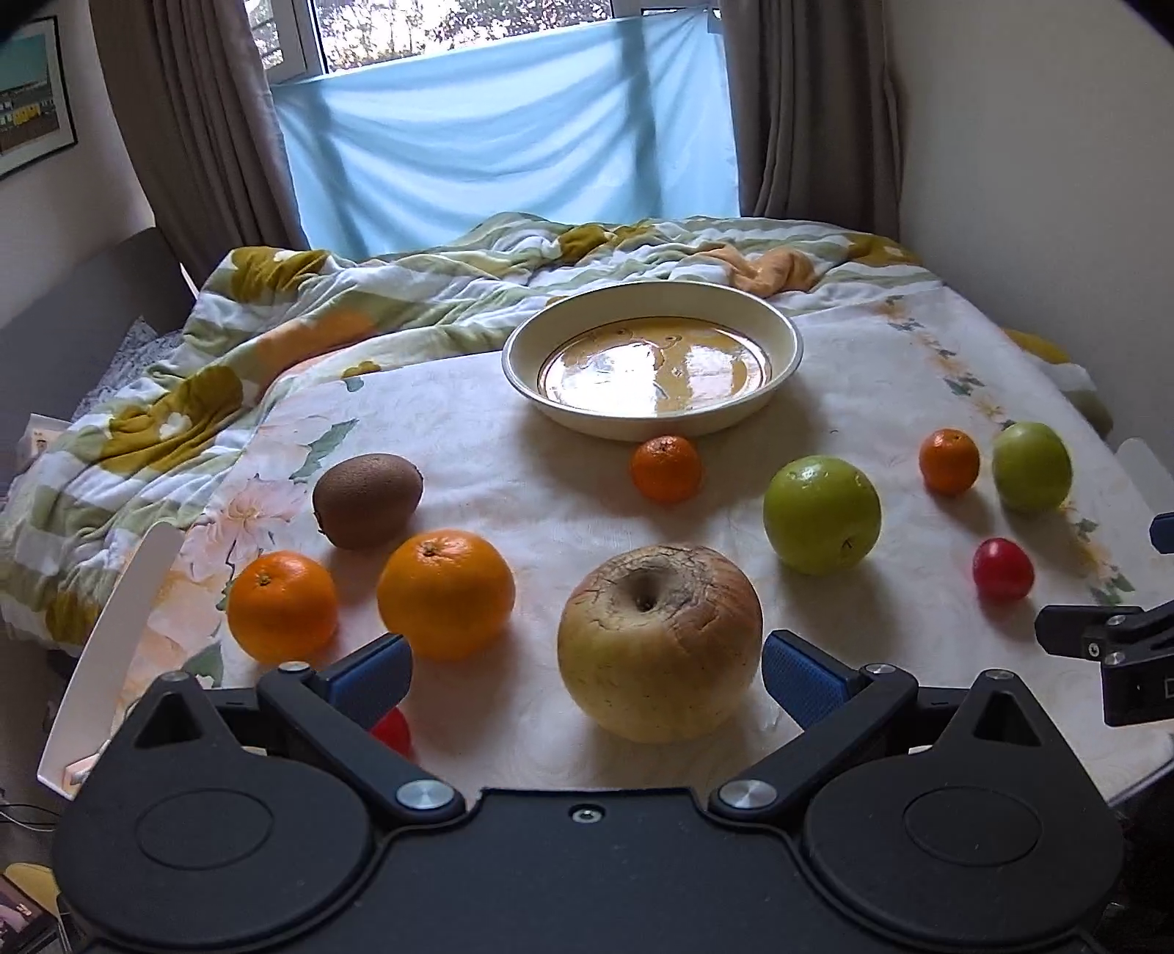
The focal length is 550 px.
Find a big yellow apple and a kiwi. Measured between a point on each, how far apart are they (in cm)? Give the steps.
Big yellow apple: at (660, 641), depth ~ 15.7 cm
Kiwi: at (367, 500), depth ~ 26.9 cm
Offset in the image plane ~ 14.2 cm
Depth offset = 26.9 - 15.7 = 11.2 cm
Straight-line distance = sqrt(offset in the image plane**2 + depth offset**2) = sqrt(14.2**2 + 11.2**2) = 18.1 cm
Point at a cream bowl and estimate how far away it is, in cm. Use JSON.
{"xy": [778, 335], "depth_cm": 34.9}
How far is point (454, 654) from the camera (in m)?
0.21
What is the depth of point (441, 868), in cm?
4.8
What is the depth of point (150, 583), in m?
0.26
